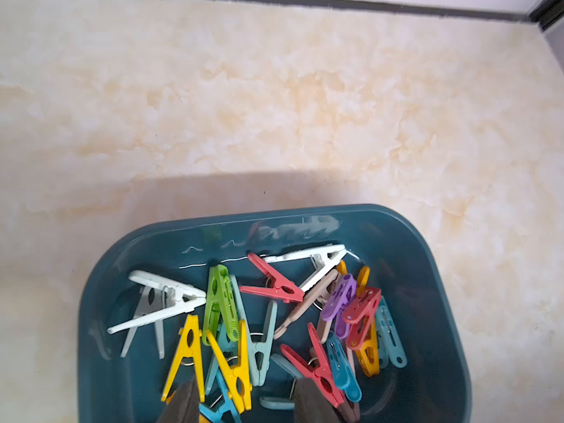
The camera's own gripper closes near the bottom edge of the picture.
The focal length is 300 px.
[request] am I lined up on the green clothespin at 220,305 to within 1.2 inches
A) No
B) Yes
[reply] A
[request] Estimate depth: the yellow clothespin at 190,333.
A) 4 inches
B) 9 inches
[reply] B
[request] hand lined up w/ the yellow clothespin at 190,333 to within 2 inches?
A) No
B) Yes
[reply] A
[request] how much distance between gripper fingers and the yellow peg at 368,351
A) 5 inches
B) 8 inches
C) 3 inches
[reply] B
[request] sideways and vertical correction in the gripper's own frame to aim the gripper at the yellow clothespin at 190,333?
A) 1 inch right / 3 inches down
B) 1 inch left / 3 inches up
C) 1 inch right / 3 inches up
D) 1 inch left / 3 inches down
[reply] D
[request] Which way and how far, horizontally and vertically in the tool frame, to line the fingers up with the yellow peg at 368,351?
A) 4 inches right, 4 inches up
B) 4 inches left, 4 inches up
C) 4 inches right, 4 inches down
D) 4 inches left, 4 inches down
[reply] C
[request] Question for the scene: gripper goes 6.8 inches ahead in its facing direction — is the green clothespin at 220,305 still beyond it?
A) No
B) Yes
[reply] A
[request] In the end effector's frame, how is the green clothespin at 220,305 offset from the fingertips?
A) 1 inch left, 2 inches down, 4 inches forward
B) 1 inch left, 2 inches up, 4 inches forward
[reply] A
